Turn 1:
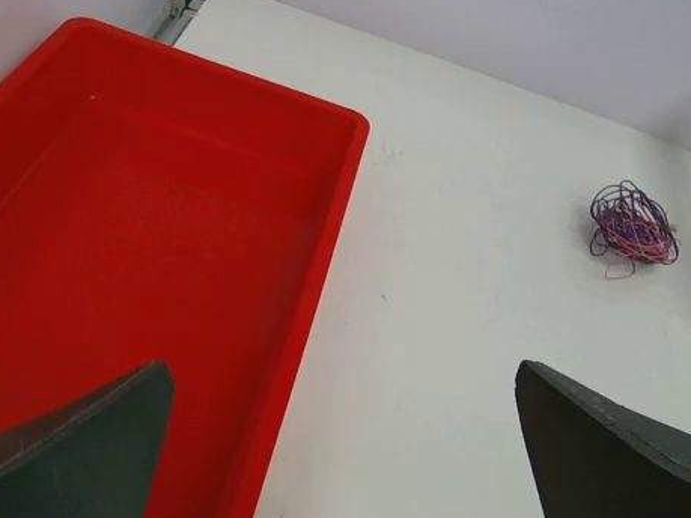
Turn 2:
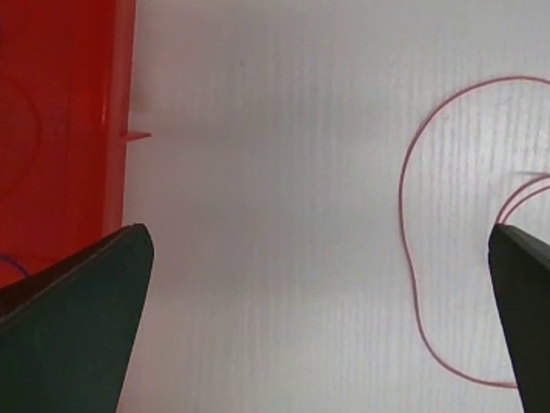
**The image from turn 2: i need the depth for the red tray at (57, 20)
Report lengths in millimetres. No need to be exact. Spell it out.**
Two hundred seventy-four millimetres

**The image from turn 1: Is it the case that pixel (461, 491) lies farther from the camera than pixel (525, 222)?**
No

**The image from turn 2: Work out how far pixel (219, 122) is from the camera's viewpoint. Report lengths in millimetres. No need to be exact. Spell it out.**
Two hundred seventy-eight millimetres

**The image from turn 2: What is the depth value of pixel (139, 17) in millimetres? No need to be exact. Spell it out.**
Two hundred seventy-five millimetres

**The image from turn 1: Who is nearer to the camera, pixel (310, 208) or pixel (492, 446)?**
Pixel (492, 446)

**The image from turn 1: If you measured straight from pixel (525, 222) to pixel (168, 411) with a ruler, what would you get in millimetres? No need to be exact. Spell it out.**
Five hundred eighty-five millimetres

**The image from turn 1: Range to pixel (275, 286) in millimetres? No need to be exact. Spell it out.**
Five hundred fourteen millimetres

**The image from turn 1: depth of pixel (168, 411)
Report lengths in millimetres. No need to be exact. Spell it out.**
One hundred forty millimetres

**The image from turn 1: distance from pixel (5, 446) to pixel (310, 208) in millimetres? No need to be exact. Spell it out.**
Five hundred six millimetres

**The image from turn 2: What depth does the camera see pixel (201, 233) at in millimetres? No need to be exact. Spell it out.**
Two hundred eighty-seven millimetres

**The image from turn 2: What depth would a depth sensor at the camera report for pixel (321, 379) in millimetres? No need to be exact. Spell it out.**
Two hundred ninety-two millimetres

